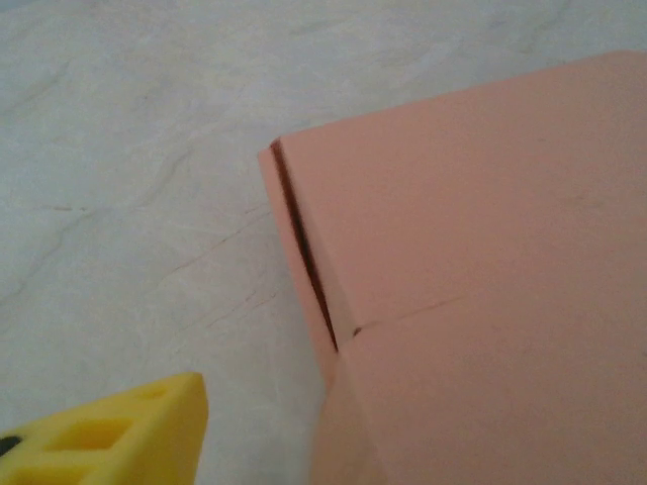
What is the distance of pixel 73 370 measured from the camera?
0.486 feet

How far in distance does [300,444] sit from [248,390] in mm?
26

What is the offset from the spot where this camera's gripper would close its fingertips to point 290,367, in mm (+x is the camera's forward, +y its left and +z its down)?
(49, 10, 9)

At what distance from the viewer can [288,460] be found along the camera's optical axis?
12.5 centimetres

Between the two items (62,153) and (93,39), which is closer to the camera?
(62,153)

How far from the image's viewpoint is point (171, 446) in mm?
68

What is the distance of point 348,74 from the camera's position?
0.236 m

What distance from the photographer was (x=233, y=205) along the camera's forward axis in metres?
0.186

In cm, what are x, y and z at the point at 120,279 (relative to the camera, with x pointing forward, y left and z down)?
(16.9, 8.4, 1.5)

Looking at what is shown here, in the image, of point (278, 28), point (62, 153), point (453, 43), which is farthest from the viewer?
point (278, 28)

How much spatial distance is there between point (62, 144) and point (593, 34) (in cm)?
31.9

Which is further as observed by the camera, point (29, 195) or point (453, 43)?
point (453, 43)

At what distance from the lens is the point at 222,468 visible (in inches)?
4.94

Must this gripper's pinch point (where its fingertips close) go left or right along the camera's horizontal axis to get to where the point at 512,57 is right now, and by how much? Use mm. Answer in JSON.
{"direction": "right", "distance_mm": 113}

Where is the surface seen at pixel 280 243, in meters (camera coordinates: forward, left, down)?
(0.172, 0.016, 0.000)

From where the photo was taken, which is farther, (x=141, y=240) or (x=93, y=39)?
(x=93, y=39)

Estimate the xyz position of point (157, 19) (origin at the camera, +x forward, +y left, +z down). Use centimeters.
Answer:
(29.5, 12.0, -16.8)

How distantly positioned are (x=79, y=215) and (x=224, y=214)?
0.073 meters

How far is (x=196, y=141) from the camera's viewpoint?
214mm

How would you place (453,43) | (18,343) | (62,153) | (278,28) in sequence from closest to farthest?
(18,343) < (62,153) < (453,43) < (278,28)

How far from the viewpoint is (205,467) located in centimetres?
12.6

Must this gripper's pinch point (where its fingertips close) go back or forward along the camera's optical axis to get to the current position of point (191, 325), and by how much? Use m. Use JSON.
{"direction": "forward", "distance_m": 0.061}

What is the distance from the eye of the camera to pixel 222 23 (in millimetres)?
283

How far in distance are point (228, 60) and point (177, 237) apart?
0.140 m

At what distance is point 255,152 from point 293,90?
0.053m

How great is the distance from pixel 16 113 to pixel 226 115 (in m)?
0.137

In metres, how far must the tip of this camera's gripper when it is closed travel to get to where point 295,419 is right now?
0.046
